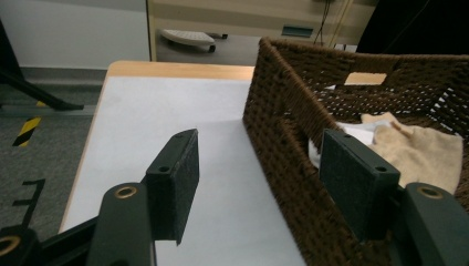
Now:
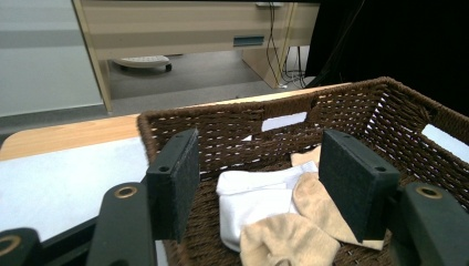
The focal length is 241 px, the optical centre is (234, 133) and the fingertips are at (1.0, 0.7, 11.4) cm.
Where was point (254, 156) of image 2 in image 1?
[331, 108]
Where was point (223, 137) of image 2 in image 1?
[313, 81]
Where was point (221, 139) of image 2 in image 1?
[311, 81]
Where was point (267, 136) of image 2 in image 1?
[348, 90]
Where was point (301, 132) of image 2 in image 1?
[377, 93]
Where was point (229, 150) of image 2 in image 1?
[315, 94]
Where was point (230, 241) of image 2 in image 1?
[316, 159]
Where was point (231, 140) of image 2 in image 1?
[319, 85]
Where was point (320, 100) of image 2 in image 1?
[402, 65]
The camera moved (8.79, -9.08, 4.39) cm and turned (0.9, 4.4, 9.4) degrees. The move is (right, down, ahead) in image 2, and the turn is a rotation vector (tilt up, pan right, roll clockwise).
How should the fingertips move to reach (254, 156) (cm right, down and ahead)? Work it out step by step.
Same point in image 1: (331, 108)
Lens distortion: small
Without the rotation = (331, 108) rotated by (-0.9, -4.4, -9.4) degrees = (305, 99)
Parallax in y = 99 - 156 = -57 px
Pixels from centre = 99 - 133 = -34 px
Depth = (focal length * move down - pixels from centre * move ahead) / parallax = (241 * (-9.08) - (-34) * 4.39) / (-57) = (-2188.28 - (-149.26)) / (-57) = -2039.02 / (-57) = 35.8 cm
Right of the camera = (x - centre x) * depth / focal length = (254 - 234) * 35.8 / 241 = 3.0 cm
Down from the camera = (y - centre y) * depth / focal length = (156 - 133) * 35.8 / 241 = 3.4 cm
Offset = (right, down, depth) - fingertips = (3.0, 3.4, 35.8) - (1.0, 0.7, 11.4) = (2.0, 2.7, 24.4) cm
Between the fingers? no
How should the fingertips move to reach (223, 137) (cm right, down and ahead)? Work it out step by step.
Same point in image 1: (313, 81)
Lens distortion: small
Without the rotation = (313, 81) rotated by (-0.9, -4.4, -9.4) degrees = (284, 76)
Parallax in x = 284 - 223 = 61 px
Pixels from centre = 284 - 234 = 50 px
Depth = (focal length * move right - pixels from centre * move ahead) / parallax = (241 * 8.79 - 50 * 4.39) / 61 = (2118.39 - 219.5) / 61 = 1898.89 / 61 = 31.1 cm
Right of the camera = (x - centre x) * depth / focal length = (223 - 234) * 31.1 / 241 = -1.4 cm
Down from the camera = (y - centre y) * depth / focal length = (137 - 133) * 31.1 / 241 = 0.5 cm
Offset = (right, down, depth) - fingertips = (-1.4, 0.5, 31.1) - (1.0, 0.7, 11.4) = (-2.4, -0.2, 19.7) cm
Between the fingers? no
